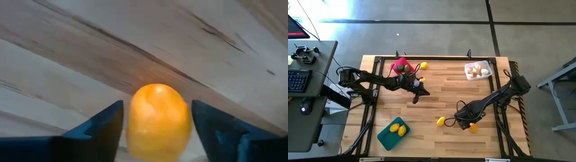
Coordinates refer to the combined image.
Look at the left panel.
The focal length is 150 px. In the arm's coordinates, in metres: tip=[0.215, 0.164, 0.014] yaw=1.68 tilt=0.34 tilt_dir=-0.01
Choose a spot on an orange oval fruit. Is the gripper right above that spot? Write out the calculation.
Orange oval fruit: pixel (157, 119)
Spot straight below the gripper: (160, 106)
Offset right in the picture ≈ -0.003 m
Offset up in the picture ≈ 0.004 m
Picture right, in the arm's axes = (cos(yaw), sin(yaw)) = (cos(1.68), sin(1.68)) = (-0.109, 0.994)
Picture up, in the arm's axes = (-sin(yaw), cos(yaw)) = (-0.994, -0.109)
Move = offset right * picture right + offset up * picture up = -0.003 * (-0.109, 0.994) + 0.004 * (-0.994, -0.109) = (-0.004, -0.003) m
New position = tip + move = (0.215, 0.164) + (-0.004, -0.003) = (0.211, 0.161) m
Distance to move = sqrt((-0.004)^2 + (-0.003)^2) = 0.005 m
Lined up (within 0.02 m)? 0.005 < 0.02, so yes
